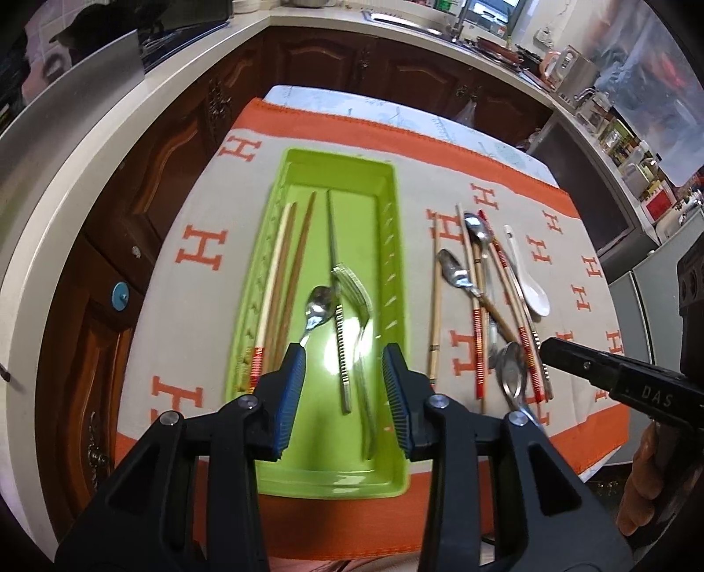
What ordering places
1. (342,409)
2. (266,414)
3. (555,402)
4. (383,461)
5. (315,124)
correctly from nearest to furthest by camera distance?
1. (266,414)
2. (383,461)
3. (342,409)
4. (555,402)
5. (315,124)

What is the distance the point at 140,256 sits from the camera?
303mm

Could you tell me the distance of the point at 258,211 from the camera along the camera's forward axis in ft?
0.869

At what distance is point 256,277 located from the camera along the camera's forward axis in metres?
0.197

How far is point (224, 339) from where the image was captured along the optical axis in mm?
200

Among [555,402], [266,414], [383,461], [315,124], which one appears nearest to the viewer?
[266,414]

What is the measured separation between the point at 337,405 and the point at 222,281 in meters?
0.143

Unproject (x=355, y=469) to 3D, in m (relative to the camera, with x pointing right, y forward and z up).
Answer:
(0.008, 0.170, -0.149)

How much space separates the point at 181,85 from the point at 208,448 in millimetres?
436

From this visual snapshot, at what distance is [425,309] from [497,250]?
145mm

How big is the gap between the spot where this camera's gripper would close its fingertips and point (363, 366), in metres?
0.092

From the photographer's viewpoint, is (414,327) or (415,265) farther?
(415,265)

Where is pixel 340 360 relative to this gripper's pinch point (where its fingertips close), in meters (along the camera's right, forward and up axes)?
(-0.003, 0.078, -0.032)

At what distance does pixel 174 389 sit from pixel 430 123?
55.8 centimetres

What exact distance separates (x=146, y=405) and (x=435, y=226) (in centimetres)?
34.4

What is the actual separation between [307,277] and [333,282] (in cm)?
2.3

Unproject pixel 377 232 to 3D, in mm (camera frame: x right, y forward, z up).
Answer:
(33, 278, 45)

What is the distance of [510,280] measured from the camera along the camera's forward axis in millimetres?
284

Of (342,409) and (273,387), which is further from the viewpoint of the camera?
(342,409)

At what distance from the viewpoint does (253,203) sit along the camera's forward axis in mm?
269

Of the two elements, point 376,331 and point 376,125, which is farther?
point 376,125

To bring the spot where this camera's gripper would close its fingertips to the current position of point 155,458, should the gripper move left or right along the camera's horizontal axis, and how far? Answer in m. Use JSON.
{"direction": "left", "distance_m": 0.054}

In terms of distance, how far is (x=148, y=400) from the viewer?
159 mm

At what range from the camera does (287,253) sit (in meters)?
0.246

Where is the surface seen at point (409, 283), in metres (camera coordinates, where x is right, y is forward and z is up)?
(0.062, 0.259, -0.006)

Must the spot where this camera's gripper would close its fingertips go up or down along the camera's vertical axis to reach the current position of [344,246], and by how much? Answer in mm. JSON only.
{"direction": "up", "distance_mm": 64}

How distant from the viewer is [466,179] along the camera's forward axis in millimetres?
364
